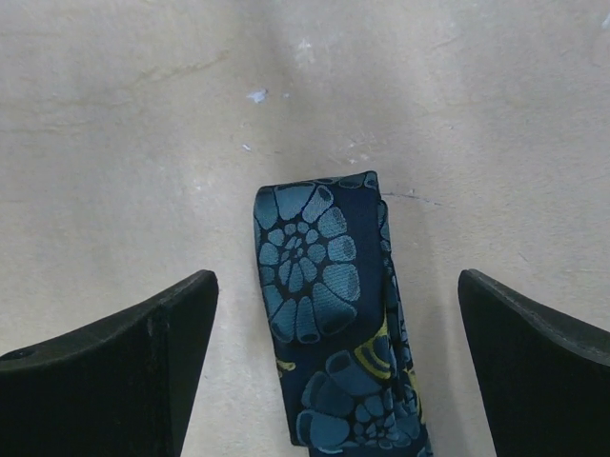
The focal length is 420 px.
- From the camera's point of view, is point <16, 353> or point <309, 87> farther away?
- point <309, 87>
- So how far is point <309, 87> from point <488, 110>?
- 7.7 centimeters
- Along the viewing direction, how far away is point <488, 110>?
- 16.8 centimeters
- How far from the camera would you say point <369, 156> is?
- 17.6 centimeters
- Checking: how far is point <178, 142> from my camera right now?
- 18.9 centimeters
